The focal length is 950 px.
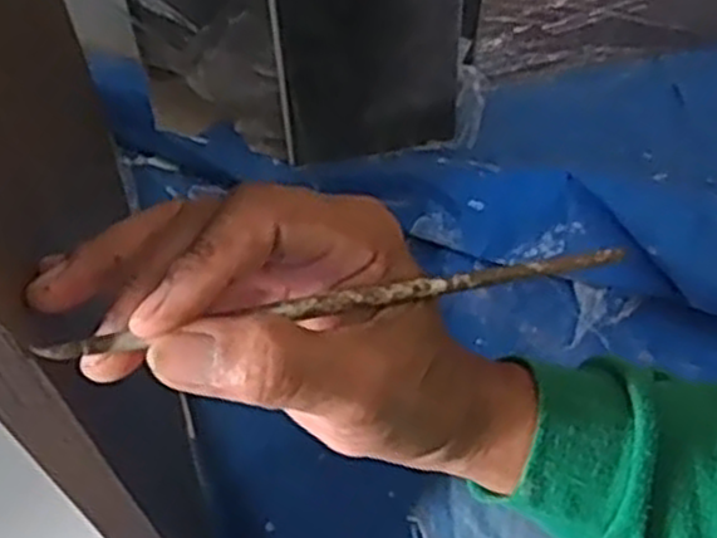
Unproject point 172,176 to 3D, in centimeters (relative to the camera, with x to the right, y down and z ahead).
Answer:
(-19.8, -9.8, 100.8)

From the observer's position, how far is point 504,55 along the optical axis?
1.039 meters

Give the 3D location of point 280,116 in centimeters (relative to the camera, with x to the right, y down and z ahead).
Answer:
(-8.1, -16.0, 99.0)

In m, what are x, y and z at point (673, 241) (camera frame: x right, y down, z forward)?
(0.288, -0.025, 0.861)

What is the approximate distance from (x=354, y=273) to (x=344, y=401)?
0.043 m

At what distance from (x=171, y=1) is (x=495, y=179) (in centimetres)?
36.0

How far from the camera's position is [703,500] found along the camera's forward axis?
357 millimetres

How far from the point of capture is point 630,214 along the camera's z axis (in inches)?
34.89

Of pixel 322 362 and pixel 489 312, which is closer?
pixel 322 362

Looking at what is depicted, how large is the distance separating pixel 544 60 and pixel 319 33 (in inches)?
11.71

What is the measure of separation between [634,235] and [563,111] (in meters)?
0.202

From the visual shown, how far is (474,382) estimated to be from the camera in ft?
1.104

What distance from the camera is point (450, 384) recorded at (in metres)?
0.326

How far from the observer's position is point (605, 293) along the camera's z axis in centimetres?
93.3

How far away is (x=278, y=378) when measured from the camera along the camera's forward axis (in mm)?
266

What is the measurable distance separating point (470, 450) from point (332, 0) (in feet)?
2.053

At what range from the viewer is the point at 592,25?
1.038m

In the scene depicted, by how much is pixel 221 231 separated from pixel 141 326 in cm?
3.5

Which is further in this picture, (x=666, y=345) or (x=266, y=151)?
(x=266, y=151)

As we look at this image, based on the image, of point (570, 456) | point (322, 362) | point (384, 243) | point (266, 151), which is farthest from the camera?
point (266, 151)

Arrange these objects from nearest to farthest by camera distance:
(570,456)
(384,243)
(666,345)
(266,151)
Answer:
(384,243)
(570,456)
(666,345)
(266,151)

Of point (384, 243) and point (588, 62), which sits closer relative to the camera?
point (384, 243)

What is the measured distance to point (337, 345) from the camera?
10.97 inches
